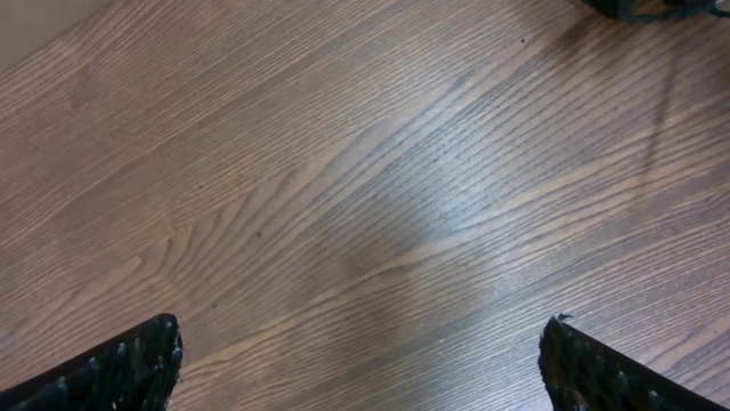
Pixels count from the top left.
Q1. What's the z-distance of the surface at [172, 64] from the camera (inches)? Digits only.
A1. 15.0

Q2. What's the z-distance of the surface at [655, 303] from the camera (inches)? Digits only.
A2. 12.2

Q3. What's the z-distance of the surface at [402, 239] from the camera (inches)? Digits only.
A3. 13.4

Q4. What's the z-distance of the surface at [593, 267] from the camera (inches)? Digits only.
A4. 12.5

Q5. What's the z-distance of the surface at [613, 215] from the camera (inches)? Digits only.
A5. 12.5

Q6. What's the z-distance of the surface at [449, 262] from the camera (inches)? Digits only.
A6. 13.2

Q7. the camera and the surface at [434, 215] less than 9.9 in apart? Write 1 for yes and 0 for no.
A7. 0

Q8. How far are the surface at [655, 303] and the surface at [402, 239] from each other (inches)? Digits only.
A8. 8.6

